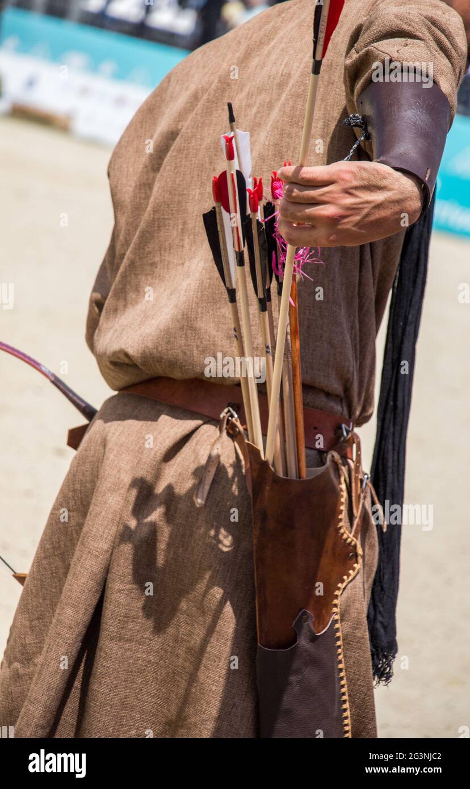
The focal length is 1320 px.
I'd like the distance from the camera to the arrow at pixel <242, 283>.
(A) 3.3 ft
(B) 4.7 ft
(B)
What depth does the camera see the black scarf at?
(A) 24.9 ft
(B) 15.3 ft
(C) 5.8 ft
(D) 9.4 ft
(C)
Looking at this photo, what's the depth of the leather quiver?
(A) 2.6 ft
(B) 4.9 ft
(B)
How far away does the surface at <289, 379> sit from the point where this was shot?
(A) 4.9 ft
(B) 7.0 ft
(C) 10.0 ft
(A)
